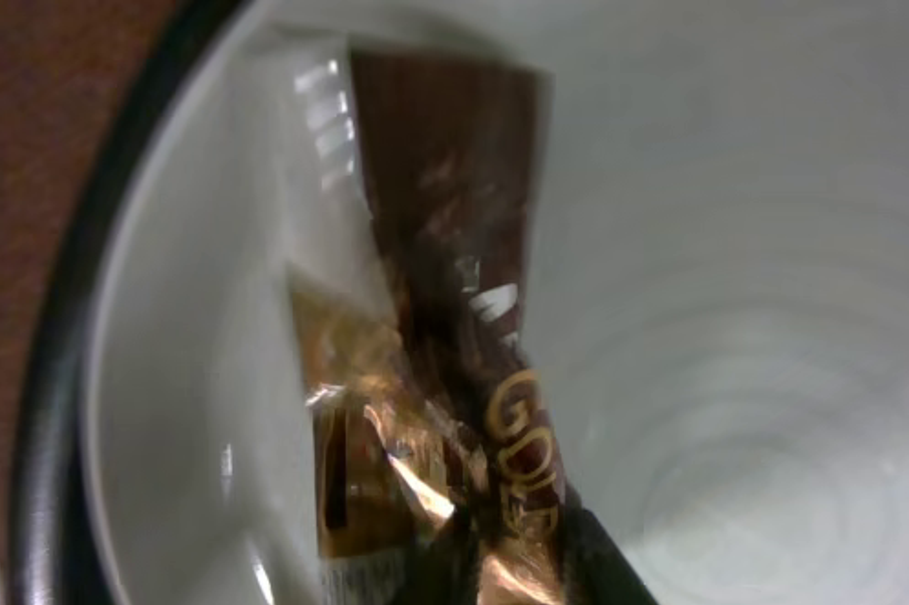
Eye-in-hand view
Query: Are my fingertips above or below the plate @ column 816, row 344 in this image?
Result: Below
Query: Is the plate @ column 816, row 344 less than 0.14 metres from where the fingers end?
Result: Yes
